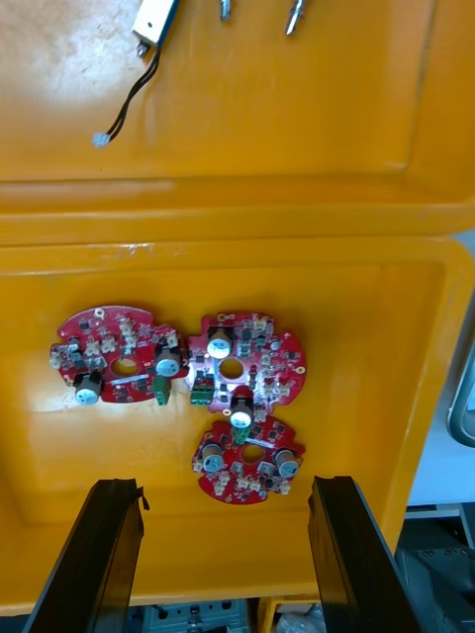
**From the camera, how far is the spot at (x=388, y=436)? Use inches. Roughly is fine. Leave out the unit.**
11

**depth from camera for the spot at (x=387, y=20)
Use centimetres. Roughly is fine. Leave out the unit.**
20

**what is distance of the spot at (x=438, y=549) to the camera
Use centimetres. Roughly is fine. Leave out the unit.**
60

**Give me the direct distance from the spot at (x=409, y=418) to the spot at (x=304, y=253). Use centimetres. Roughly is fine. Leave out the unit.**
14

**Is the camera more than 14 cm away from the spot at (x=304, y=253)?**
Yes.

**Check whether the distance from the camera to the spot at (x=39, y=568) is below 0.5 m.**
Yes.

